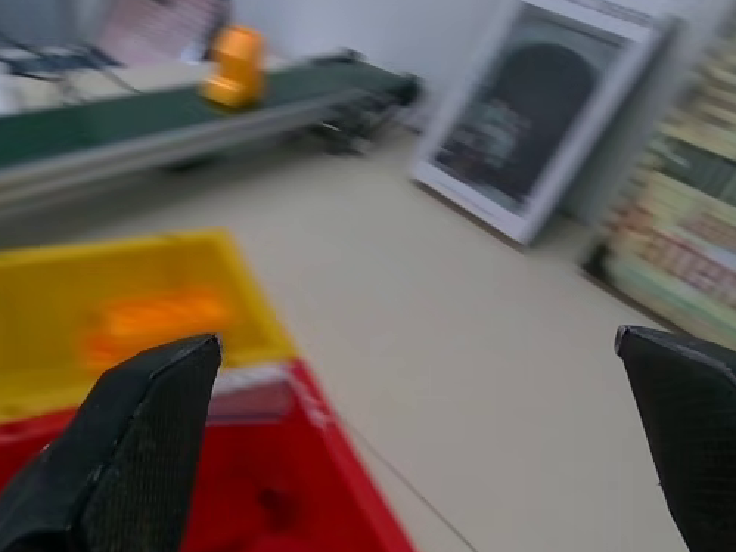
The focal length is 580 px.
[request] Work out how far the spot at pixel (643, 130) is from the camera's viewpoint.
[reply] 597 mm.
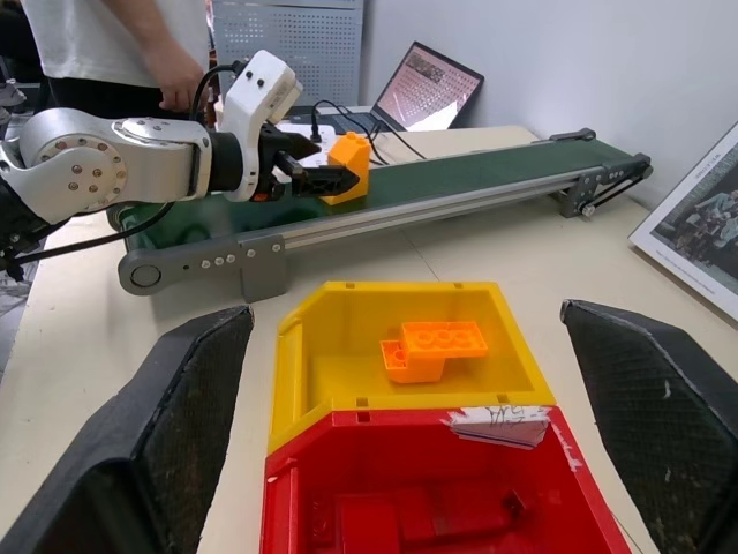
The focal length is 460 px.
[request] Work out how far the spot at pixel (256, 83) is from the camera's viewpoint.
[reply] 339 mm.
